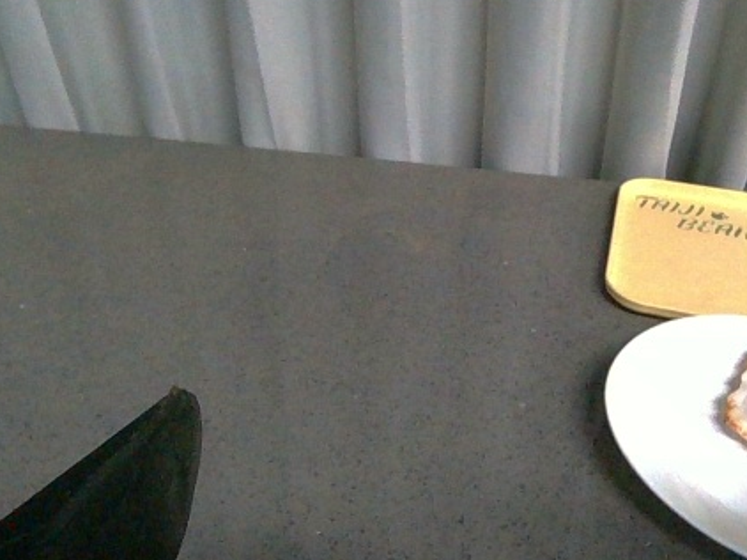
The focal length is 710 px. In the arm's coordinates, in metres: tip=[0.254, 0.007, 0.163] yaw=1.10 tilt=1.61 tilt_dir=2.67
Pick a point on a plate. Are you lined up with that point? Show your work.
Plate: pixel (682, 419)
Where the gripper would land if lowered vertically: below the picture
Gap right in the picture ~ 0.164 m
Gap up in the picture ~ 0.260 m
Picture right, in the arm's axes = (cos(yaw), sin(yaw)) = (cos(1.10), sin(1.10)) = (0.454, 0.891)
Picture up, in the arm's axes = (-sin(yaw), cos(yaw)) = (-0.891, 0.454)
Move = gap right * picture right + gap up * picture up = 0.164 * (0.454, 0.891) + 0.260 * (-0.891, 0.454) = (-0.157, 0.264) m
Target = tip + move = (0.254, 0.007) + (-0.157, 0.264) = (0.097, 0.271) m
Length of the move = sqrt((-0.157)**2 + 0.264**2) = 0.307 m
Lined up (within 0.02 m)? 0.307 >= 0.02, so no
